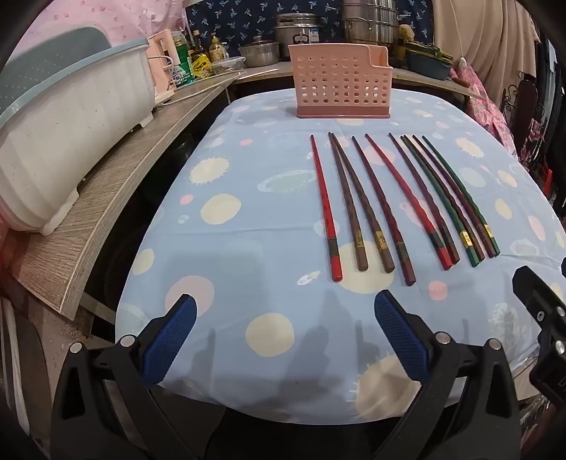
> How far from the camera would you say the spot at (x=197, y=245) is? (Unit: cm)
20.9 cm
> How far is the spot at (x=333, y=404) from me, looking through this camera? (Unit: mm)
107 mm
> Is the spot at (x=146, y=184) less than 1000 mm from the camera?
yes
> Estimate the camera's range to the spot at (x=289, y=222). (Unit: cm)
21.2 cm
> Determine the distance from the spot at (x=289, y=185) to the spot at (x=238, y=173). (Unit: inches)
3.0 in
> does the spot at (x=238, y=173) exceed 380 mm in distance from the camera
no
